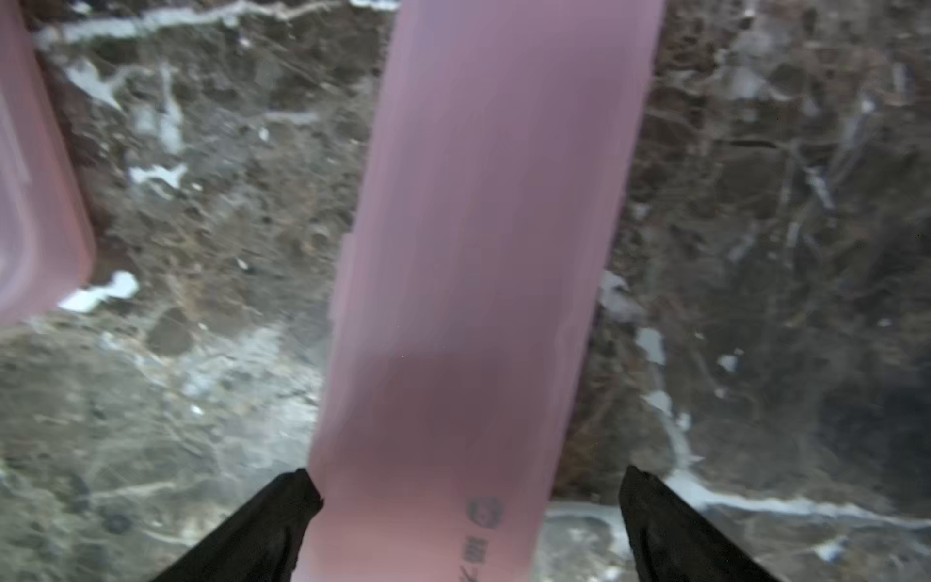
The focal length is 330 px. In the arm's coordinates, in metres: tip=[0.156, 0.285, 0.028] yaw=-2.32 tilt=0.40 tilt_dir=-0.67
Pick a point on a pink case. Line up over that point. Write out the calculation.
Pink case: at (515, 86)
Going straight down, the gripper lands at: (465, 447)
Offset right in the image ≈ 0.017 m
Offset up in the image ≈ 0.115 m
Image right, in the arm's axes = (cos(yaw), sin(yaw)) = (cos(-2.32), sin(-2.32)) = (-0.681, -0.732)
Image up, in the arm's axes = (-sin(yaw), cos(yaw)) = (0.732, -0.681)
Move = offset right × image right + offset up × image up = 0.017 × (-0.681, -0.732) + 0.115 × (0.732, -0.681) = (0.073, -0.091) m
New position = tip + move = (0.156, 0.285) + (0.073, -0.091) = (0.229, 0.194) m
Length of the move = √(0.073² + (-0.091)²) = 0.117 m
Lined up before moving (within 0.02 m)? 0.117 ≥ 0.02, so no
